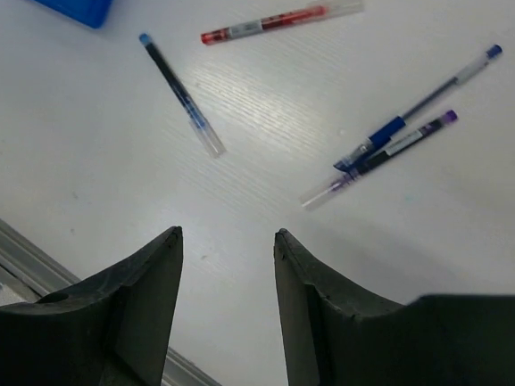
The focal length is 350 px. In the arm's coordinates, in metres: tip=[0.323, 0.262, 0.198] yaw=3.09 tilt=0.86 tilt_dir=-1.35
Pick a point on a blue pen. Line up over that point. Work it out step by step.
Blue pen: at (200, 124)
Spot straight below the gripper: (294, 201)
Offset right in the picture ≈ -0.089 m
Offset up in the picture ≈ 0.073 m
Picture right, in the arm's axes = (cos(yaw), sin(yaw)) = (cos(3.09), sin(3.09)) = (-0.999, 0.052)
Picture up, in the arm's axes = (-sin(yaw), cos(yaw)) = (-0.052, -0.999)
Move = offset right × picture right + offset up × picture up = -0.089 × (-0.999, 0.052) + 0.073 × (-0.052, -0.999) = (0.085, -0.078) m
Goal = tip + move = (0.323, 0.262) + (0.085, -0.078) = (0.408, 0.184) m
Distance to move = √(0.085² + (-0.078)²) = 0.115 m
Lined up already (within 0.02 m)? 0.115 ≥ 0.02, so no
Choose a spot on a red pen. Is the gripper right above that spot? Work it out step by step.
Red pen: at (346, 4)
Spot straight below the gripper: (294, 201)
Offset right in the picture ≈ 0.044 m
Offset up in the picture ≈ 0.169 m
Picture right, in the arm's axes = (cos(yaw), sin(yaw)) = (cos(3.09), sin(3.09)) = (-0.999, 0.052)
Picture up, in the arm's axes = (-sin(yaw), cos(yaw)) = (-0.052, -0.999)
Move = offset right × picture right + offset up × picture up = 0.044 × (-0.999, 0.052) + 0.169 × (-0.052, -0.999) = (-0.053, -0.167) m
Goal = tip + move = (0.323, 0.262) + (-0.053, -0.167) = (0.270, 0.095) m
Distance to move = √((-0.053)² + (-0.167)²) = 0.175 m
Lined up (within 0.02 m)? 0.175 ≥ 0.02, so no
